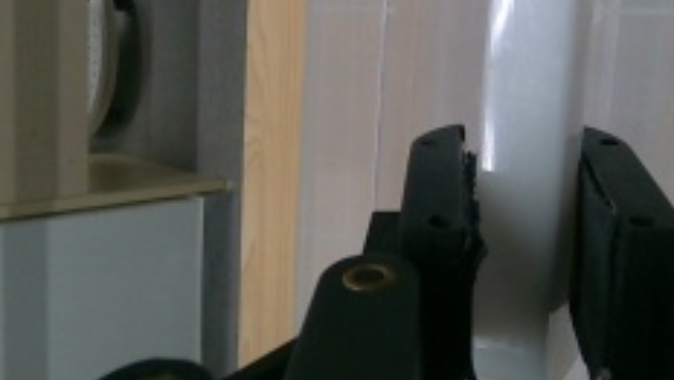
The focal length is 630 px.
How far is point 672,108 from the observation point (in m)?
0.268

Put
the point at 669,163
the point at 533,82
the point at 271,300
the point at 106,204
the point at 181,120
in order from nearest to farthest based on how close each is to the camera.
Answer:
the point at 533,82, the point at 669,163, the point at 271,300, the point at 106,204, the point at 181,120

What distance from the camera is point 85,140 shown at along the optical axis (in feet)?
4.607

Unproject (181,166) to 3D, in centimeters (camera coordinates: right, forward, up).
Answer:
(-40.1, 177.1, 6.6)

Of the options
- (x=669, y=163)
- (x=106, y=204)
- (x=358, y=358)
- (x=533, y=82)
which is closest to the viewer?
(x=358, y=358)

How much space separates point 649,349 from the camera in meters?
0.079

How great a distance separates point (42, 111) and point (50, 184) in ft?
0.482

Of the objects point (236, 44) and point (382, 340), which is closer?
point (382, 340)

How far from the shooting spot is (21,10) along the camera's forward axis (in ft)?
4.209

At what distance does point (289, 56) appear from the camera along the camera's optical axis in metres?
0.471

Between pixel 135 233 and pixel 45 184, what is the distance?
0.683 feet

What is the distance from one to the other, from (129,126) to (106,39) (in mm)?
258

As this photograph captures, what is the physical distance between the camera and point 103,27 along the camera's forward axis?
182.8 centimetres

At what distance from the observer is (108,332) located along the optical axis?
1.490 meters

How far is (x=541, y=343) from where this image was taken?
0.328ft

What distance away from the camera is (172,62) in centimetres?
175.0

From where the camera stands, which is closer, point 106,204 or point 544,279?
point 544,279

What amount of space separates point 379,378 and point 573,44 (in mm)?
57

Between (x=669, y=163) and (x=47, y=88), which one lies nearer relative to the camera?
(x=669, y=163)

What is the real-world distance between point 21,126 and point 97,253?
0.301 meters

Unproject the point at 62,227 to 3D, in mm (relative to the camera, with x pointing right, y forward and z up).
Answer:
(-539, 1387, -71)

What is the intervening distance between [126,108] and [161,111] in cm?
19.7

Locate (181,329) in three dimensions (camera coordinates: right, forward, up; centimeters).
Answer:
(-35.5, 160.5, -32.5)
